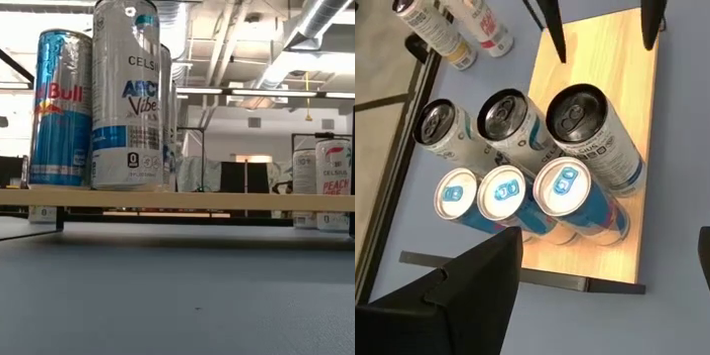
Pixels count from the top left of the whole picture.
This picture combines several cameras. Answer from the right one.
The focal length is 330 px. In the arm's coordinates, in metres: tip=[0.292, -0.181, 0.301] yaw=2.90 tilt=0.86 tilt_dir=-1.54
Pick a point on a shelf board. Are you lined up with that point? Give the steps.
Shelf board: at (603, 61)
Spot straight below the gripper: (671, 316)
Error right in the picture: about -0.047 m
Error up in the picture: about 0.329 m
Picture right, in the arm's axes = (cos(yaw), sin(yaw)) = (cos(2.90), sin(2.90)) = (-0.971, 0.239)
Picture up, in the arm's axes = (-sin(yaw), cos(yaw)) = (-0.239, -0.971)
Move = error right * picture right + error up * picture up = -0.047 * (-0.971, 0.239) + 0.329 * (-0.239, -0.971) = (-0.033, -0.331) m
Target = tip + move = (0.292, -0.181) + (-0.033, -0.331) = (0.259, -0.512) m
Length of the move = sqrt((-0.033)^2 + (-0.331)^2) = 0.333 m
Lined up (within 0.02 m)? 0.333 >= 0.02, so no
